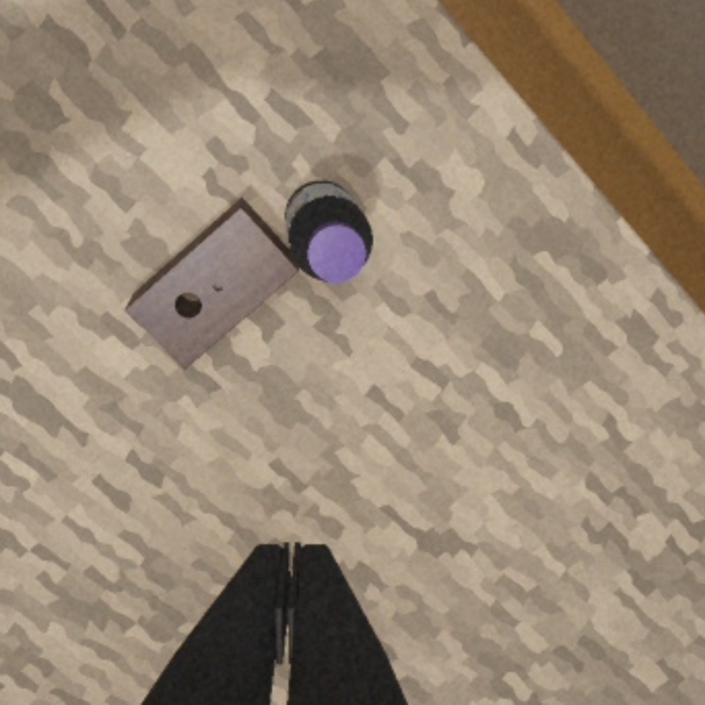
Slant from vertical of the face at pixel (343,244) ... 90 degrees
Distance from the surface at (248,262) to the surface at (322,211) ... 7.6 cm
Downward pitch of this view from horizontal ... 71 degrees
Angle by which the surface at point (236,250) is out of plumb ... 90 degrees
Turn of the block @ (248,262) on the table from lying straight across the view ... 40 degrees
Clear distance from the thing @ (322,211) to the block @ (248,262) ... 0.6 cm
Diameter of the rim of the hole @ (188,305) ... 1.6 cm
